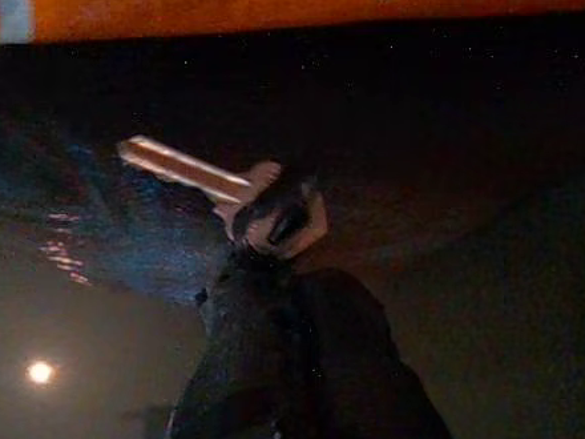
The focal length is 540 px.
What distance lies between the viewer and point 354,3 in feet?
0.335

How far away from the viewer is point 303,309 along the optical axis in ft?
0.252

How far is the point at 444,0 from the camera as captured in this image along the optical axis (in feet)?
0.346

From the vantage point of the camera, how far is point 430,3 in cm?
10.6

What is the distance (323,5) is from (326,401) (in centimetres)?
7.2

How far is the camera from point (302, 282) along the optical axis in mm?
84

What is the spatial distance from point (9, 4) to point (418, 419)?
0.093 meters

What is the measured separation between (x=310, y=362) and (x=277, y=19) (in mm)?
65

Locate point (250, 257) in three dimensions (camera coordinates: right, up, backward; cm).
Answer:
(-0.8, -0.7, -9.4)

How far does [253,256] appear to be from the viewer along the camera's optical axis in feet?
0.309

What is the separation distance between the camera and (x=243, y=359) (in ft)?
0.211

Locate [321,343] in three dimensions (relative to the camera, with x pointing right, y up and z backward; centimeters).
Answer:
(0.4, -1.6, -6.9)

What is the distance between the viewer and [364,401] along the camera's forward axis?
0.062m

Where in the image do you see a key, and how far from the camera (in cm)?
[222, 184], 9.9 cm
